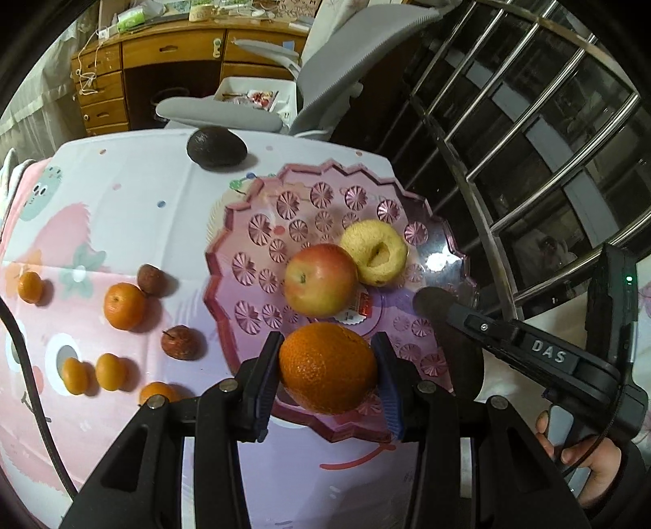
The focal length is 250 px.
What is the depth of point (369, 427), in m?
0.159
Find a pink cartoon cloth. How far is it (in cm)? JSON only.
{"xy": [122, 211], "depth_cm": 23.0}
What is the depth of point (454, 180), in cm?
41.3
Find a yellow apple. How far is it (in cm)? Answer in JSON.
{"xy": [374, 252], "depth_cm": 24.3}
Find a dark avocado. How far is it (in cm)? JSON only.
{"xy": [216, 147], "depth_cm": 26.3}
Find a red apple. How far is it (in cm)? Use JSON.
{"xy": [320, 280], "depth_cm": 21.2}
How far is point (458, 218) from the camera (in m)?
0.409
